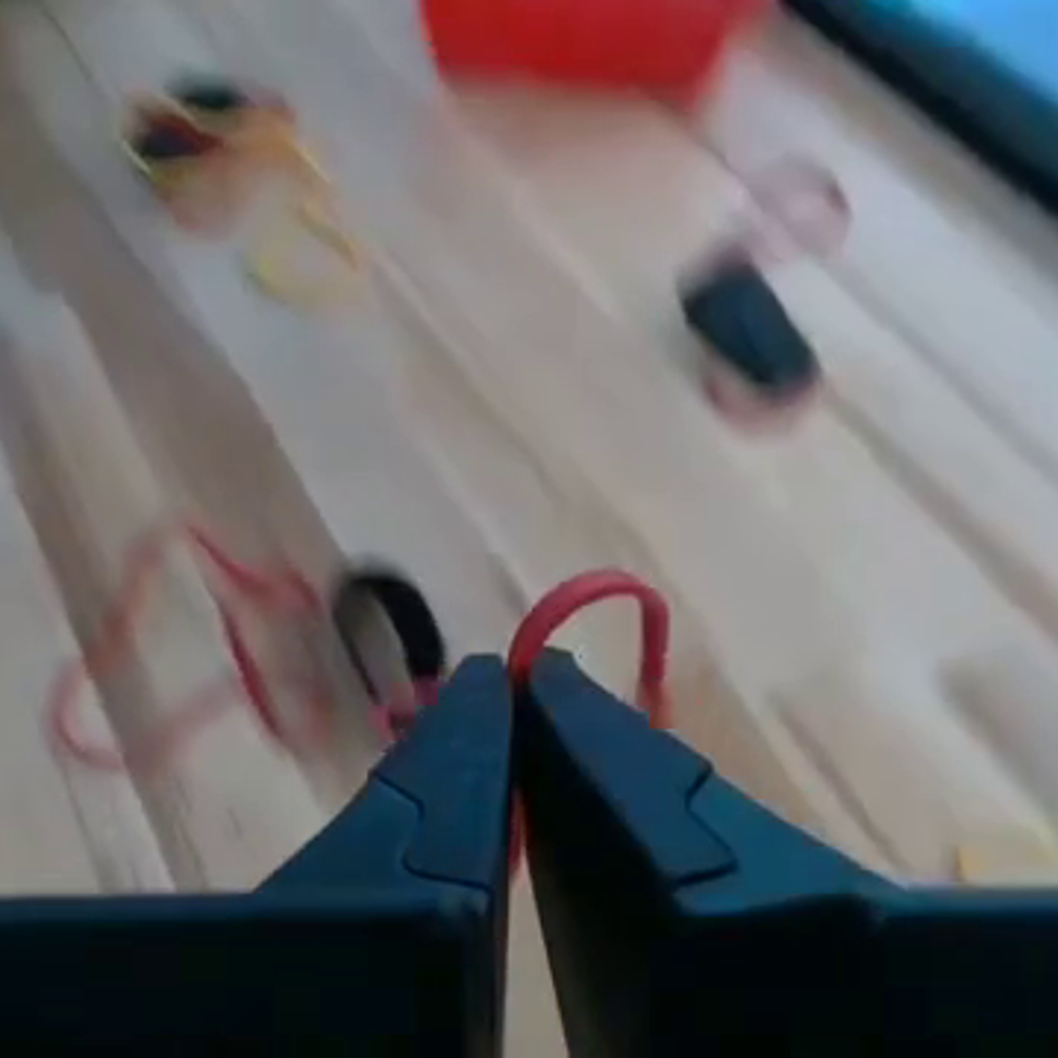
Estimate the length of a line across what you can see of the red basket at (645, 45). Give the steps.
Physical size ≈ 12.4 cm
Opposite edges: (436, 52), (721, 52)
Size in pixels = 721 - 436 = 285 px
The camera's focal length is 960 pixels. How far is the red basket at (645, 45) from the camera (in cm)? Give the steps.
Distance = focal length * physical size / size in pixels = 960 * 12.4 / 285 = 41.8 cm
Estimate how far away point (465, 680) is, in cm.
9.3
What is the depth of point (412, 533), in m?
0.318
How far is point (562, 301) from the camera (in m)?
0.368
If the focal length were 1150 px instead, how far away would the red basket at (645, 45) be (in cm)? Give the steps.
Distance = focal length * physical size / size in pixels = 1150 * 12.4 / 285 = 50.0 cm
